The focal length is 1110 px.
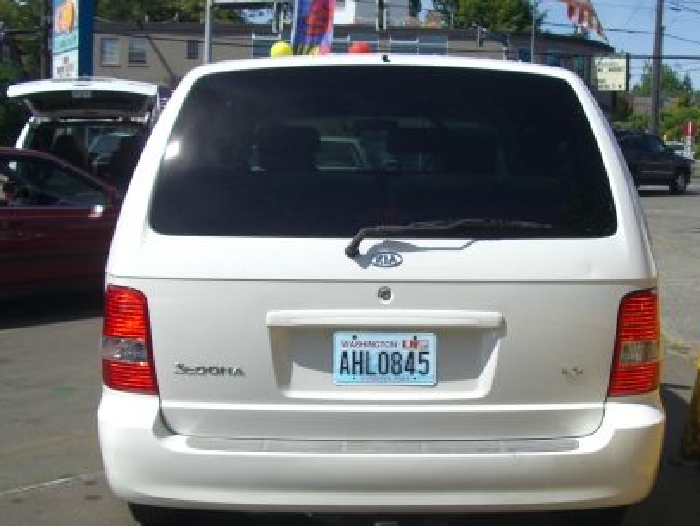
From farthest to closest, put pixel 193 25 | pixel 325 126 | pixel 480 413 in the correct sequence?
pixel 193 25, pixel 325 126, pixel 480 413

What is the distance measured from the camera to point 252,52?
56.1m

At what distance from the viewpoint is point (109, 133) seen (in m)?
18.0

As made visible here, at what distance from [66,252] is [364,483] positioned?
731cm

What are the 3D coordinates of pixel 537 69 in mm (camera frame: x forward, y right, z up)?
(4278, 723, 745)

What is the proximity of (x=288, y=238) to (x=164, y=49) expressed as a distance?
57.1 metres

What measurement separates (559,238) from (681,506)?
2114 millimetres

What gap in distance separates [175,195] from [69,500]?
2.10 meters

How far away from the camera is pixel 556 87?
4212 millimetres

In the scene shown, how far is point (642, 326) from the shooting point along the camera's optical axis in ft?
12.3

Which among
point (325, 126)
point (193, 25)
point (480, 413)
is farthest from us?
point (193, 25)

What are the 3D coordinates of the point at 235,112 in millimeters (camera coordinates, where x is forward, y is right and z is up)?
(4134, -421, 552)

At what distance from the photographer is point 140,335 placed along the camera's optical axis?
12.3ft

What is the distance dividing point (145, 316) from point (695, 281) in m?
9.34

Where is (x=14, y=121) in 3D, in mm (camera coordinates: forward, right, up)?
(41733, -12338, 5189)

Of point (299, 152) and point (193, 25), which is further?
point (193, 25)

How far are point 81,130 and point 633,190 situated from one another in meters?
11.5

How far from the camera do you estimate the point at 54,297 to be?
11957 mm

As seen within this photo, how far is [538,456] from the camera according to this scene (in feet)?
12.0

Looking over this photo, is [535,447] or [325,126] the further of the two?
[325,126]

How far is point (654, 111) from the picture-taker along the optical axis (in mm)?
42903

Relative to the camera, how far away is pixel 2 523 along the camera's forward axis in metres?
5.02
